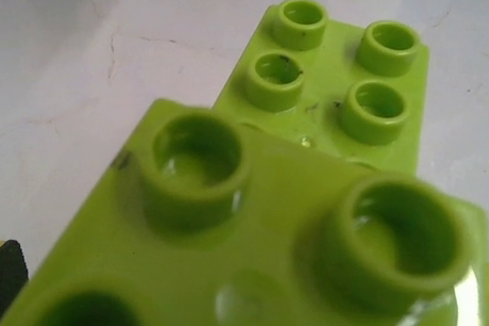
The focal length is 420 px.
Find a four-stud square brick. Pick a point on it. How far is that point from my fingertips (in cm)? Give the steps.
Where the fingertips would meet: at (197, 262), depth: about 9.4 cm
Four-stud square brick: at (339, 81), depth: about 7.2 cm
Ahead = object depth - fingertip depth = 7.2 - 9.4 = -2.2 cm
Right of the fingertips: about 2.4 cm
Down from the fingertips: about -3.9 cm
Total distance = sqrt(ahead^2 + right^2 + down^2) = sqrt((-2.2)^2 + 2.4^2 + (-3.9)^2) = 5.1 cm
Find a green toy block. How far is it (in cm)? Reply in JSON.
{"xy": [255, 245], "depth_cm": 4.1}
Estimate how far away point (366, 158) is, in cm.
6.3
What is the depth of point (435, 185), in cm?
17.9
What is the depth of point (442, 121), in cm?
20.2
